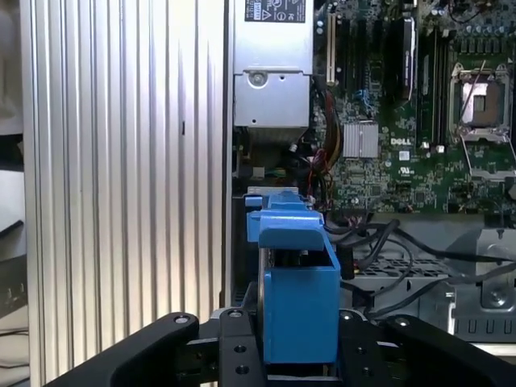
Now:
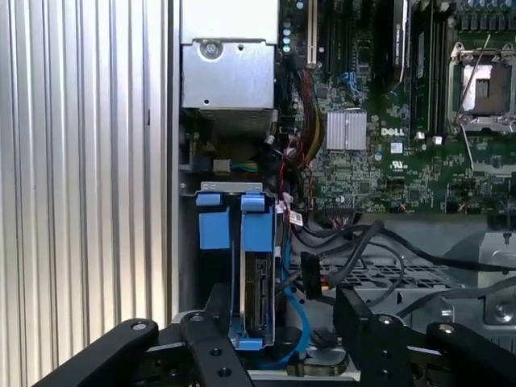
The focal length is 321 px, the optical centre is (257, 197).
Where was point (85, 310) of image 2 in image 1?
[126, 299]
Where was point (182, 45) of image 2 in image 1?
[235, 75]
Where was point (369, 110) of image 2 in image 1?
[380, 122]
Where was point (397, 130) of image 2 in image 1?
[404, 140]
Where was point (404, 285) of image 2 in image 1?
[412, 274]
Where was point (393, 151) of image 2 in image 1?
[401, 158]
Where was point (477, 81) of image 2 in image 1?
[475, 96]
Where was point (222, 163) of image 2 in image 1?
[258, 170]
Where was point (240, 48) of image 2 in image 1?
[282, 78]
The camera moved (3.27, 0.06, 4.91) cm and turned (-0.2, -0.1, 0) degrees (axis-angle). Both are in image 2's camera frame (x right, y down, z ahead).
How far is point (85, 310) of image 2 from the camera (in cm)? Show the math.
Same point in image 1: (126, 299)
Lens distortion: small
Corrected for the turn = (126, 299) rotated by (0.2, 0.1, 0) degrees = (127, 298)
Parallax in x = 127 - 85 = 42 px
Pixels from centre = 127 - 257 = -130 px
Depth = (focal length * move right - pixels from centre * move ahead) / parallax = (321 * 3.27 - (-130) * 4.91) / 42 = (1049.67 - (-638.3)) / 42 = 1687.97 / 42 = 40.2 cm
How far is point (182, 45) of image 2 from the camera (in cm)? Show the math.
Same point in image 1: (235, 75)
Lens distortion: small
Corrected for the turn = (235, 75) rotated by (0.2, 0.1, 0) degrees = (236, 74)
Parallax in x = 236 - 182 = 54 px
Pixels from centre = 236 - 257 = -21 px
Depth = (focal length * move right - pixels from centre * move ahead) / parallax = (321 * 3.27 - (-21) * 4.91) / 54 = (1049.67 - (-103.11)) / 54 = 1152.78 / 54 = 21.3 cm
